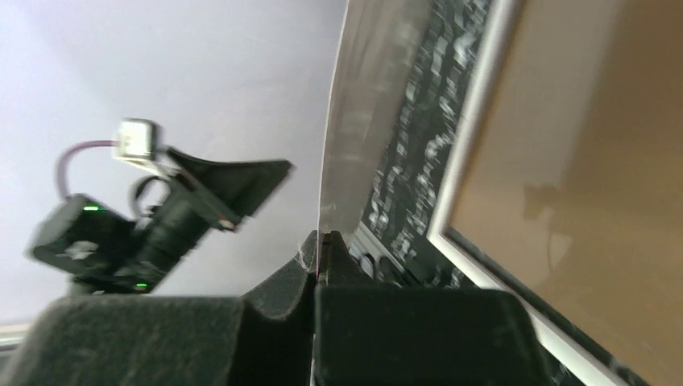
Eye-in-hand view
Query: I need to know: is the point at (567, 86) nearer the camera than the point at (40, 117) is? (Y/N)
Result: Y.
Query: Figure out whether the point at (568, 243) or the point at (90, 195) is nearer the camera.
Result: The point at (568, 243).
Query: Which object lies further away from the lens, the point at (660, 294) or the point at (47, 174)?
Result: The point at (47, 174).
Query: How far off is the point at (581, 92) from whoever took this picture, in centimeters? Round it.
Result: 33 centimetres.
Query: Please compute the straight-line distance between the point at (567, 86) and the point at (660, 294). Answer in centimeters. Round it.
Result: 20 centimetres.
